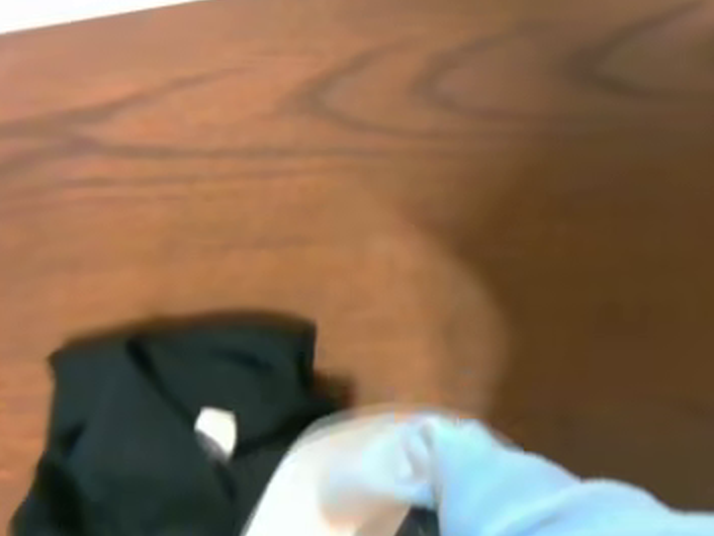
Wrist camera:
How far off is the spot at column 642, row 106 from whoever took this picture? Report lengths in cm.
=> approximately 42.8 centimeters
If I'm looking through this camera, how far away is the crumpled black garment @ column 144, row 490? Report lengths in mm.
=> approximately 435 millimeters
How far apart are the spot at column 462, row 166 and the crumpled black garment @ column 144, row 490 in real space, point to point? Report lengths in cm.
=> approximately 29.6 centimeters
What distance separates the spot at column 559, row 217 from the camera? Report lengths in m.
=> approximately 0.430 meters
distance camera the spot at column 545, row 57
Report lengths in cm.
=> approximately 45.4 centimeters
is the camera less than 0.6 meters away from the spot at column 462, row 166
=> yes
